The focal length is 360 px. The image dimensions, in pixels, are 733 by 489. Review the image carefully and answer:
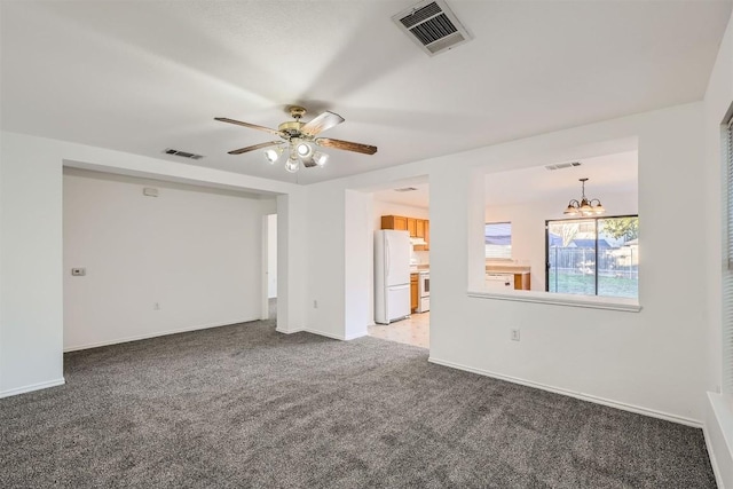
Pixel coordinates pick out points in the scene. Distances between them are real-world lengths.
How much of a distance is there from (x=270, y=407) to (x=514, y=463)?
1913 millimetres

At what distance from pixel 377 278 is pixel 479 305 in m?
2.86

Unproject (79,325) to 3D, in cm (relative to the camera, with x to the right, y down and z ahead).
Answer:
(-387, 110, 482)

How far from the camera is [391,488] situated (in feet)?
6.55

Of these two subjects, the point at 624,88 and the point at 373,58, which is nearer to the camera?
the point at 373,58

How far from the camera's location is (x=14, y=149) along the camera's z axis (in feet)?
11.0

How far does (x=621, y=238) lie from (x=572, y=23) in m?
6.75

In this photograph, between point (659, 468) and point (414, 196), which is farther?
point (414, 196)

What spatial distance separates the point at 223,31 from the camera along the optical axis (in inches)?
71.0

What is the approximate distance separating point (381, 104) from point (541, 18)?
1231 mm

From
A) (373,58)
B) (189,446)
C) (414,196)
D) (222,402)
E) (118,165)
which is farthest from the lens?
(414,196)

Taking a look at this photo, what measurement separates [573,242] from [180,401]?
7.63 m

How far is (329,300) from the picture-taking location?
18.4ft

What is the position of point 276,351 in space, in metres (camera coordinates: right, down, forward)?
(-1.19, 1.41, 4.73)

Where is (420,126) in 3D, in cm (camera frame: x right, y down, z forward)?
(48, -105, 318)

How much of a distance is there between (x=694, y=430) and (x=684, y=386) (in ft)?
0.98

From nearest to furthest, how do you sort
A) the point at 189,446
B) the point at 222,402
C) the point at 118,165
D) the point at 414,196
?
the point at 189,446 → the point at 222,402 → the point at 118,165 → the point at 414,196

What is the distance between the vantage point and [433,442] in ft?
8.07

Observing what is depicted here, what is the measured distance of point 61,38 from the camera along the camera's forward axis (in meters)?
1.88

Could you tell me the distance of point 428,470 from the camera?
2.16 m

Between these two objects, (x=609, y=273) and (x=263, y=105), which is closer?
(x=263, y=105)

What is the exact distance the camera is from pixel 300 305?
5953 millimetres

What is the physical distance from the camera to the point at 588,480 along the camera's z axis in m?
2.07
